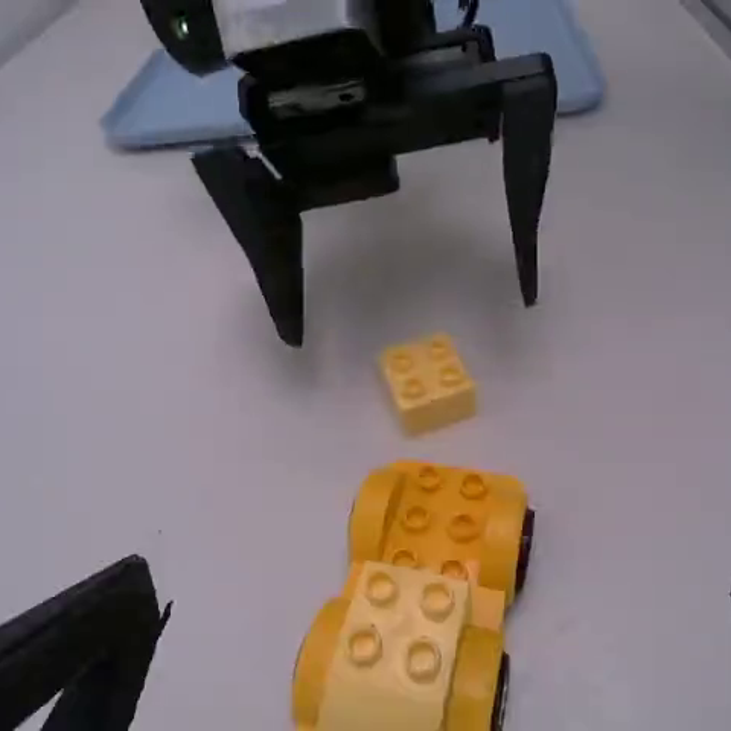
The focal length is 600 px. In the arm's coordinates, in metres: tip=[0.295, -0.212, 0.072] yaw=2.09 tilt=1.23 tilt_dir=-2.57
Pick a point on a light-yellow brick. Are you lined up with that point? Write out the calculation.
Light-yellow brick: at (389, 648)
Where the gripper would land if lowered straight down: (488, 720)
Offset right in the picture ≈ -0.025 m
Offset up in the picture ≈ 0.015 m
Picture right, in the arm's axes = (cos(yaw), sin(yaw)) = (cos(2.09), sin(2.09)) = (-0.496, 0.868)
Picture up, in the arm's axes = (-sin(yaw), cos(yaw)) = (-0.868, -0.496)
Move = offset right · picture right + offset up · picture up = -0.025 · (-0.496, 0.868) + 0.015 · (-0.868, -0.496) = (-0.001, -0.029) m
New position = tip + move = (0.295, -0.212) + (-0.001, -0.029) = (0.294, -0.241) m
Distance to move = √((-0.001)² + (-0.029)²) = 0.029 m
Lined up (within 0.02 m)? 0.029 ≥ 0.02, so no
